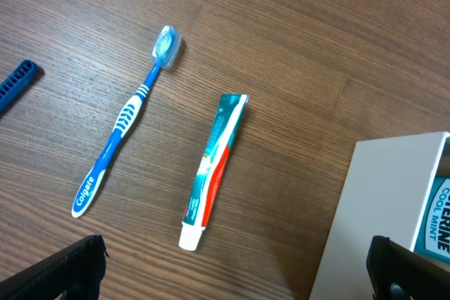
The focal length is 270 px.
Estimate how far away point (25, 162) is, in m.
0.230
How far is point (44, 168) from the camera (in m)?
0.233
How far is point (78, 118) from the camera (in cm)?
23.9
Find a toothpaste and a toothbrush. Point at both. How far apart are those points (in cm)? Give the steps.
Toothpaste: at (233, 102), depth ≈ 24.5 cm
Toothbrush: at (167, 43), depth ≈ 23.3 cm
Difference across the image ≈ 7.4 cm
Depth difference = 24.5 - 23.3 = 1.2 cm
Straight-line distance = √(difference across the image² + depth difference²) = √(7.4² + 1.2²) = 7.5 cm
